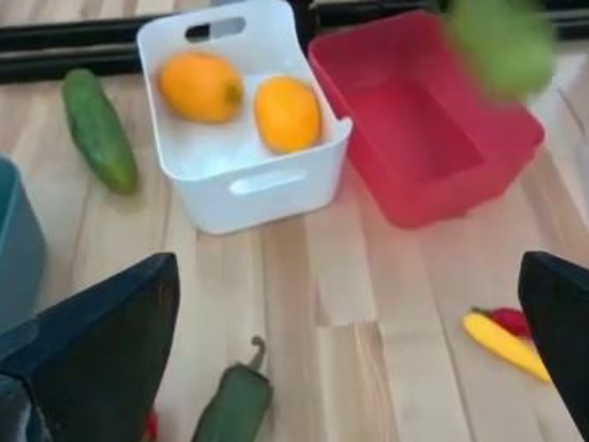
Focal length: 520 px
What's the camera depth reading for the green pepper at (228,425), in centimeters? 29.6 centimeters
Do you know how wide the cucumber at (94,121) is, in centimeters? 4.0 centimeters
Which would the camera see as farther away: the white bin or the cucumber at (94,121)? the cucumber
